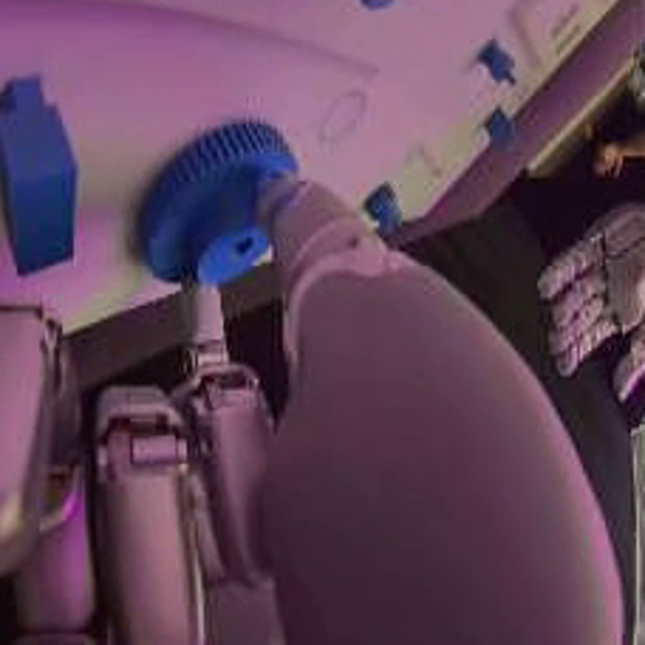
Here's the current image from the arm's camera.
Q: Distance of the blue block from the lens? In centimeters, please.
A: The blue block sits about 5.0cm away.
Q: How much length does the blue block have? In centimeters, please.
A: About 3.1cm.
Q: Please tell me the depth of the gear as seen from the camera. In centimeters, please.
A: It's 11.3cm away.
